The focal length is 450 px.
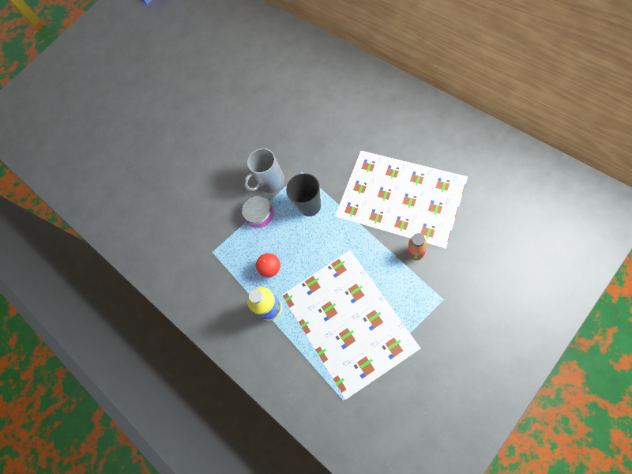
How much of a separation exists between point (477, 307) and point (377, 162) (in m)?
0.465

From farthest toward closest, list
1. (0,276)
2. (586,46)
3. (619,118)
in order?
(0,276) > (619,118) > (586,46)

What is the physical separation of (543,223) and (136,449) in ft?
5.975

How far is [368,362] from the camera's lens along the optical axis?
3.451 feet

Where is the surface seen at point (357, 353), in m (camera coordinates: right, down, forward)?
(0.098, 0.276, 1.063)

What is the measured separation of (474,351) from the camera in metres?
1.025

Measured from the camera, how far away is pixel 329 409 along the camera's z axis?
1.031m

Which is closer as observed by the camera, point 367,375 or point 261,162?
point 367,375

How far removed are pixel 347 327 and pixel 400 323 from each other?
0.417 feet

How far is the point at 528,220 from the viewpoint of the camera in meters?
1.115

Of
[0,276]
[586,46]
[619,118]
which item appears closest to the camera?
[586,46]

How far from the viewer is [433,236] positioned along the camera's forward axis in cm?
113.6

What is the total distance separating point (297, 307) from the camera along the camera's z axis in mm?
1126

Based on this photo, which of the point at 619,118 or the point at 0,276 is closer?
the point at 619,118

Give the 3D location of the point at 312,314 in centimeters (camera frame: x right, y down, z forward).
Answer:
(-0.9, 19.1, 111.4)

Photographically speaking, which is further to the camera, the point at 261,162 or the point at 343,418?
the point at 261,162

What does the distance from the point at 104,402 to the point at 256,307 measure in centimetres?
35.8

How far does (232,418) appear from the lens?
1435mm

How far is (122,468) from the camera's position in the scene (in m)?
1.898

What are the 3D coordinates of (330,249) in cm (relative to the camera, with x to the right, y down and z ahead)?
(3.8, 3.2, 116.8)

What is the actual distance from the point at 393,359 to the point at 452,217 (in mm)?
387

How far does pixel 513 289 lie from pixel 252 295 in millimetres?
613

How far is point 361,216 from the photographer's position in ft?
3.895
